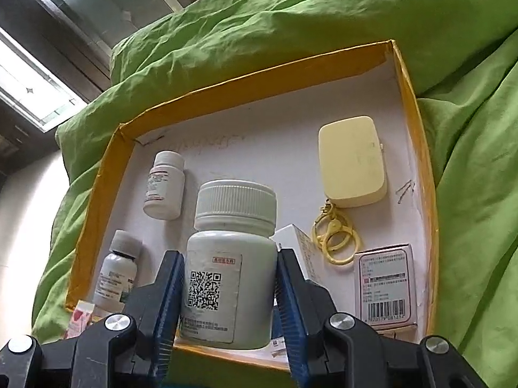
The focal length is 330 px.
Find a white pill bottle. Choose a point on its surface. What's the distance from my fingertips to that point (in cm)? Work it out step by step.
Where the fingertips would meet: at (227, 268), depth ≈ 12.9 cm
White pill bottle: at (229, 273), depth ≈ 10.1 cm
Ahead = object depth - fingertip depth = 10.1 - 12.9 = -2.8 cm
Right of the fingertips ≈ 0.0 cm
Down from the fingertips ≈ -0.6 cm
Total distance = √(ahead² + right² + down²) = √((-2.8)² + 0.0² + (-0.6)²) = 2.9 cm
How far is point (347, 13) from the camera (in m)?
0.239
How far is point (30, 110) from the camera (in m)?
1.619
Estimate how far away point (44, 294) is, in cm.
35.4
